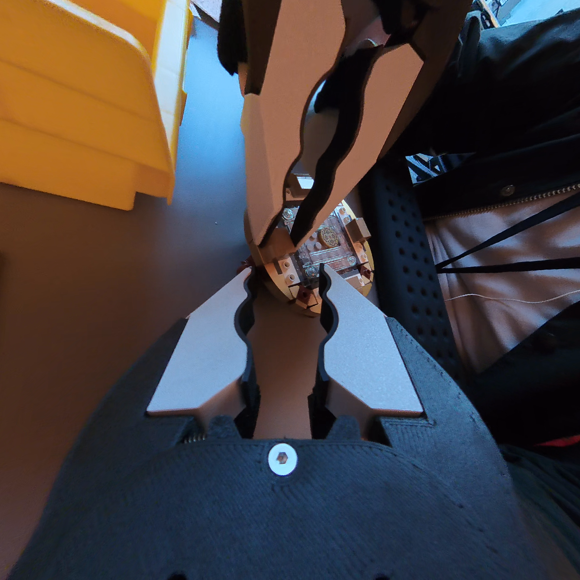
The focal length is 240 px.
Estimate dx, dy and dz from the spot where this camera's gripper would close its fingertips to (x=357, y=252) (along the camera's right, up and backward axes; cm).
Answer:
(5.1, 1.3, -2.9)

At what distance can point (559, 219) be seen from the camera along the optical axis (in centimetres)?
25.7

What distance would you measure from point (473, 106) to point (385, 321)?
1.201 ft

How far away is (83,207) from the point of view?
13.6 cm

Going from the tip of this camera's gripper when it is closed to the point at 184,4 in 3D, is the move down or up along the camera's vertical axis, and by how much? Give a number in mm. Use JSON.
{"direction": "up", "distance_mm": 168}

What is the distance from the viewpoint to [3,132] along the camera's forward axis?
0.302 ft

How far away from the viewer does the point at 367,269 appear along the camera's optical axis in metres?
0.181

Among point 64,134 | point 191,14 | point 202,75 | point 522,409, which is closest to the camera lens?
point 64,134

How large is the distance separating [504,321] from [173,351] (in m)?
0.345

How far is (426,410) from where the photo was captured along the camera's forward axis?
6.3 cm

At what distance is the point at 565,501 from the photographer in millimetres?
175

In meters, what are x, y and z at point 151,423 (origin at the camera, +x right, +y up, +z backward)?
(-0.034, -0.033, -0.060)

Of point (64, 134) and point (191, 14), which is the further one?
point (191, 14)

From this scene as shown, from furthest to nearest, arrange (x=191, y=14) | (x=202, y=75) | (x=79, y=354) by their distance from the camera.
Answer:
(x=202, y=75)
(x=191, y=14)
(x=79, y=354)

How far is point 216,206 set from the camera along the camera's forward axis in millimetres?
182

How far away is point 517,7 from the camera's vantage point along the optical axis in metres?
3.810

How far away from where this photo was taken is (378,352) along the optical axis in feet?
0.259

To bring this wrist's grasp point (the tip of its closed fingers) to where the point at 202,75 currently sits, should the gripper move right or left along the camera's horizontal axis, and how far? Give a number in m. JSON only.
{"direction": "left", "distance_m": 0.077}

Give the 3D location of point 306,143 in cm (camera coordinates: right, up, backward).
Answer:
(1.0, 9.1, -15.1)

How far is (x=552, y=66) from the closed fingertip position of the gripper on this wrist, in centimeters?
36.0

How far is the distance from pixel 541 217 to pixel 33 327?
1.395ft

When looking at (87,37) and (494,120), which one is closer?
(87,37)

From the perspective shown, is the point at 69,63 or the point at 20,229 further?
the point at 20,229

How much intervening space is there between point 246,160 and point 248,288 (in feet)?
0.187

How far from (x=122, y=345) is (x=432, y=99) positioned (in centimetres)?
42.3

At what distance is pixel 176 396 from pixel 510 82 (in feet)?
1.419

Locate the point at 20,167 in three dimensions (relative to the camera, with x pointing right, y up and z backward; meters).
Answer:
(-0.122, 0.056, -0.110)
